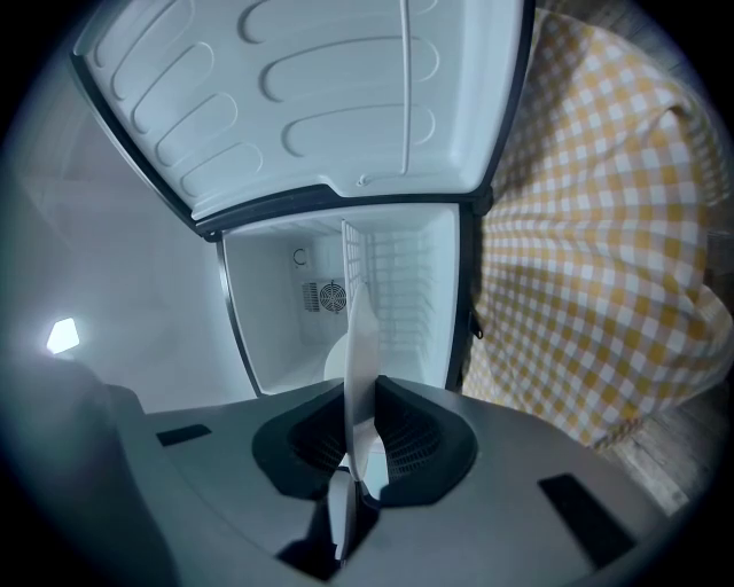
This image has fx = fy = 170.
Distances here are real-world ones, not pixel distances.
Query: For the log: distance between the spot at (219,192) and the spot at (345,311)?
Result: roughly 36.2 cm
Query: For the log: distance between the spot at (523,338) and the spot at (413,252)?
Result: roughly 28.5 cm
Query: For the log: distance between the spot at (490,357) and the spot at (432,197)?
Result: roughly 24.5 cm
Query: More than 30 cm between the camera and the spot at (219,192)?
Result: nope
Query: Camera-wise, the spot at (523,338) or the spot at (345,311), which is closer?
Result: The spot at (523,338) is nearer the lens.
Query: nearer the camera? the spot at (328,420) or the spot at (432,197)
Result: The spot at (328,420) is nearer.
